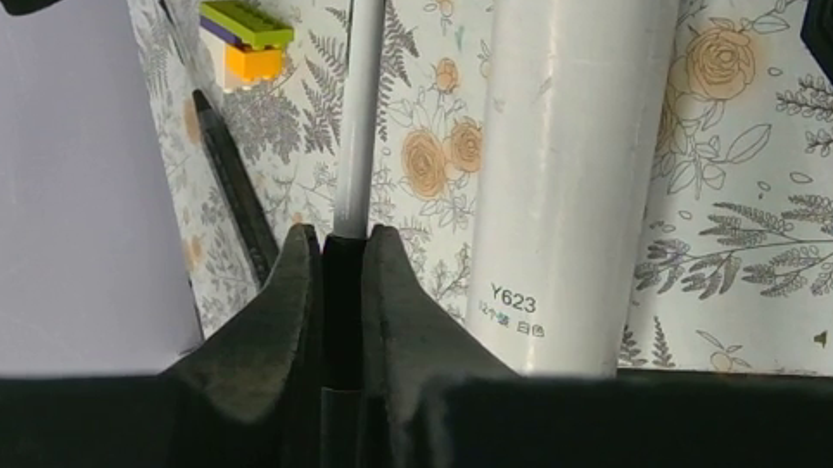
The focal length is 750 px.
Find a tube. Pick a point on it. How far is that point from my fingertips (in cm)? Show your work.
Where the fingertips would meet: pixel (347, 244), depth: about 14.9 cm
Tube: pixel (588, 75), depth: about 24.9 cm
Ahead = object depth - fingertip depth = 24.9 - 14.9 = 10.0 cm
Right of the fingertips: about 8.0 cm
Down from the fingertips: about -4.4 cm
Total distance = sqrt(ahead^2 + right^2 + down^2) = sqrt(10.0^2 + 8.0^2 + (-4.4)^2) = 13.5 cm
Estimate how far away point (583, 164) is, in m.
0.26
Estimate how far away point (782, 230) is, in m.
0.26
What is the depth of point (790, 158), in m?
0.25
